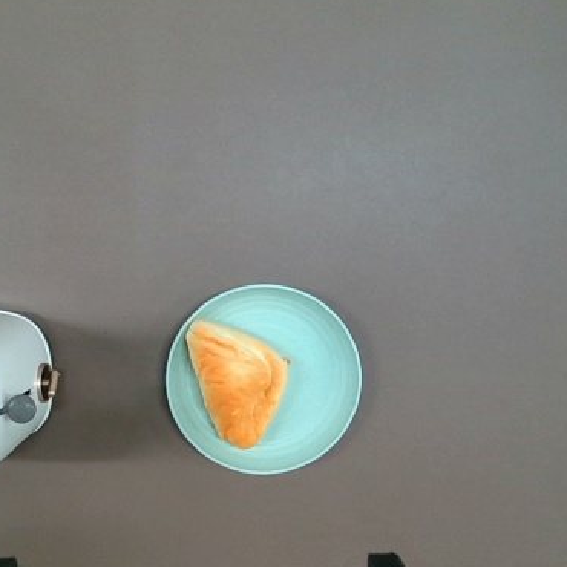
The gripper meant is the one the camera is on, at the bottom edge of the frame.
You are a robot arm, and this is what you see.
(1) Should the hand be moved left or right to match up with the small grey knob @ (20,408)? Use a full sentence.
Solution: Compared with the jaws, the small grey knob @ (20,408) is off to the left.
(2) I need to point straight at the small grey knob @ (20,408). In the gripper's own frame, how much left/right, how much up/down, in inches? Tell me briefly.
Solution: You'd move 6.6 in left and 1.5 in down.
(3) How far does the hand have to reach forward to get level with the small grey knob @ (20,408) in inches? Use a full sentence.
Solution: Projected onto the approach axis, the distance from the fingertips to the small grey knob @ (20,408) comes to 12.6 in.
